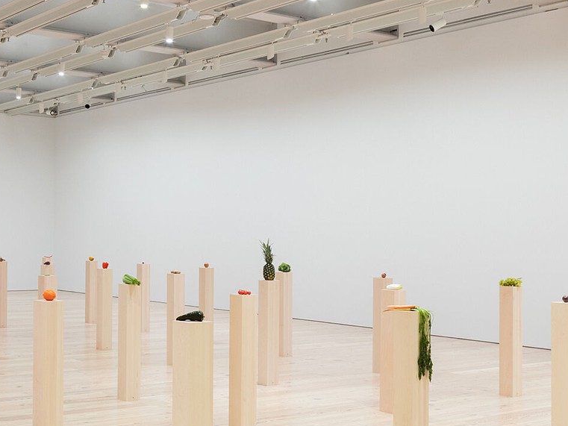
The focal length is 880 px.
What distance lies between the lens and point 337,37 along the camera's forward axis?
33.0 ft

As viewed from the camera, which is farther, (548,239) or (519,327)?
(548,239)

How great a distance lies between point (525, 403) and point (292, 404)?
1.59 meters

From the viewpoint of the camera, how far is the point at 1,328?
389 inches

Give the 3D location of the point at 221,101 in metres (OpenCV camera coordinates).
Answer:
(-0.95, -1.67, 13.24)

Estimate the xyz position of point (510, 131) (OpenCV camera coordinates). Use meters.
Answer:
(2.33, -0.83, 9.61)

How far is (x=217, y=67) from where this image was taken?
1172 centimetres

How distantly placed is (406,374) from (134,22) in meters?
6.40

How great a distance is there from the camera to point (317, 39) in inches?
397

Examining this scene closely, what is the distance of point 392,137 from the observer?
10.8m

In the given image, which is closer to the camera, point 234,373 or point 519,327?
point 234,373

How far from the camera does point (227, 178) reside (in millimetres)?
13087

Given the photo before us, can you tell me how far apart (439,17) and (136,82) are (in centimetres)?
493

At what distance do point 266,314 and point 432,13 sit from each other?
3.72 meters

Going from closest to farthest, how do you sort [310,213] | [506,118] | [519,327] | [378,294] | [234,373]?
[234,373], [519,327], [378,294], [506,118], [310,213]

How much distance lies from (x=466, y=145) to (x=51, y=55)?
5.10 meters

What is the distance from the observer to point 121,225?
49.9 feet

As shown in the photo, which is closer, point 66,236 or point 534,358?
point 534,358

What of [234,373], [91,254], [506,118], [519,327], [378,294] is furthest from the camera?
[91,254]

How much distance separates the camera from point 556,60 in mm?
9280

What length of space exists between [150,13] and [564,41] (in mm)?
4371

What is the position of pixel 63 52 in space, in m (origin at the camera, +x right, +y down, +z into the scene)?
(-2.69, -1.97, 10.65)

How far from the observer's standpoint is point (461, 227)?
9998mm
